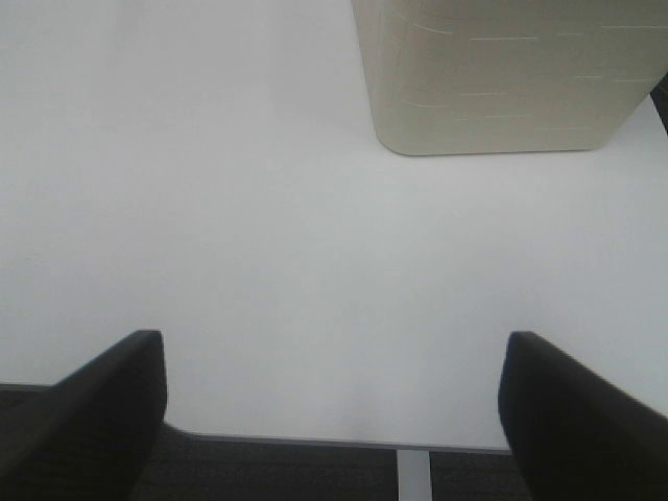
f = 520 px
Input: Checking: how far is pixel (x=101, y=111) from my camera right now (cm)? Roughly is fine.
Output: 47 cm.
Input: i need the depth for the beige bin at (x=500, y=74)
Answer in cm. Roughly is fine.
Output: 37 cm.
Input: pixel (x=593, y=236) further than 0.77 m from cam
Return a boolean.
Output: False
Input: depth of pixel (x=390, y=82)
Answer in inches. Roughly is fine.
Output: 15 in.
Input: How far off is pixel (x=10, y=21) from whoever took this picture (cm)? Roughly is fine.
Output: 54 cm.
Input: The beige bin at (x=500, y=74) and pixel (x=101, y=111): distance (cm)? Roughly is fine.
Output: 34 cm.
